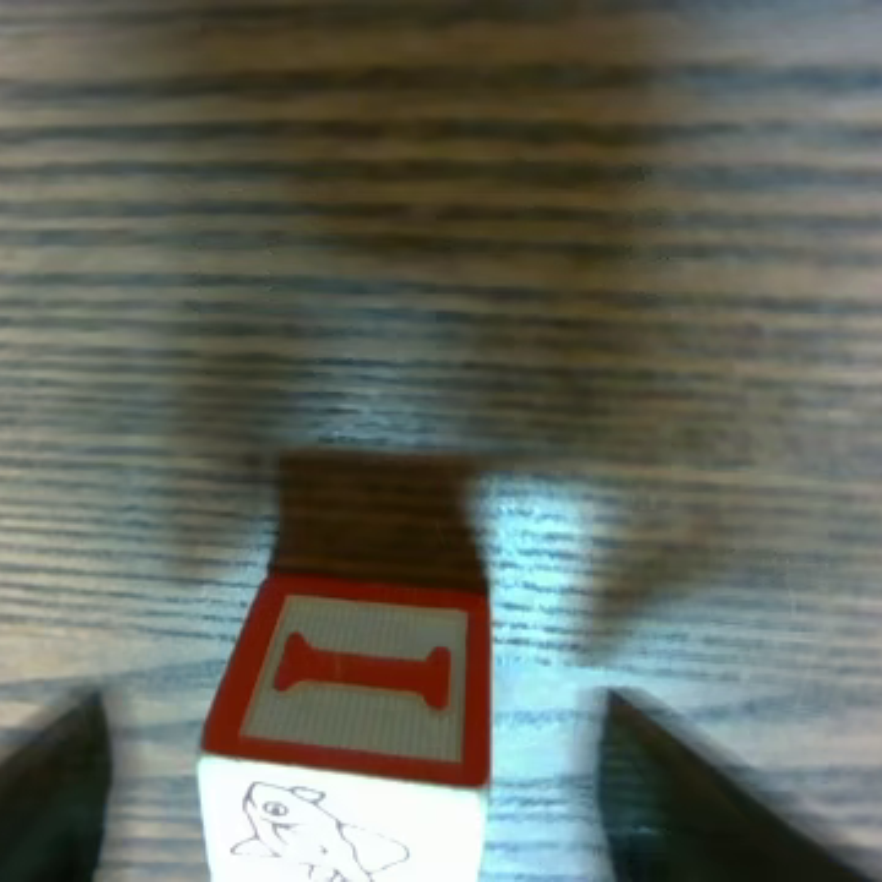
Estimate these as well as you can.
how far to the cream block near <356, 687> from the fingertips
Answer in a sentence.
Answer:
The distance separating the cream block near <356, 687> from the fingertips is 0.010 m.
